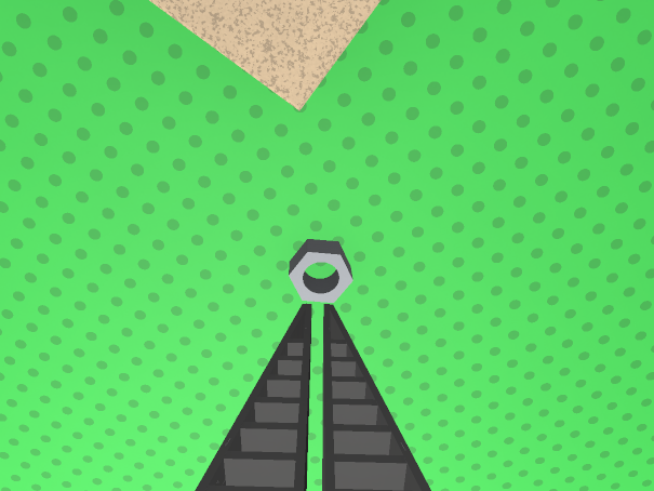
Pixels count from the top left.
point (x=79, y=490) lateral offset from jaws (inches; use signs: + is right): -4.2
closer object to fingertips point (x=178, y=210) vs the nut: nut
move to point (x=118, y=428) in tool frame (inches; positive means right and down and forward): [-3.3, 3.6, 1.8]
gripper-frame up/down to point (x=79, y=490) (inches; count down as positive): 5.0
